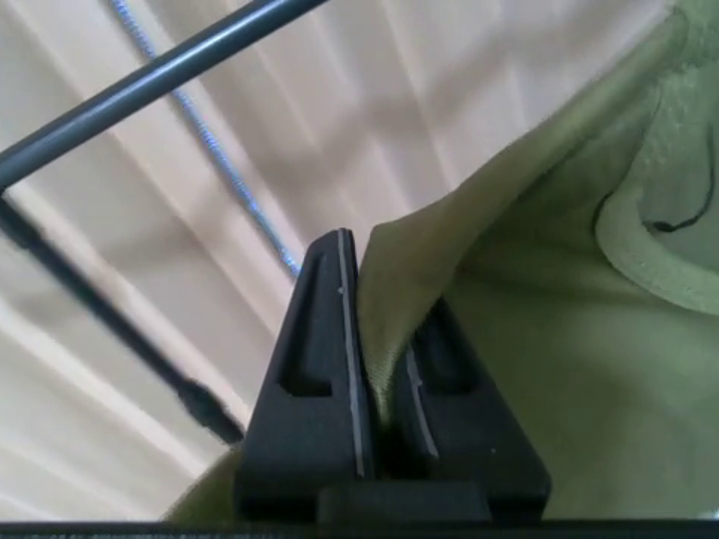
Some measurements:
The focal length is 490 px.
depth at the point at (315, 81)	20 in.
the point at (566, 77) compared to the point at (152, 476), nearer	The point at (566, 77).
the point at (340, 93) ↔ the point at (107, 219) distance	12 in.
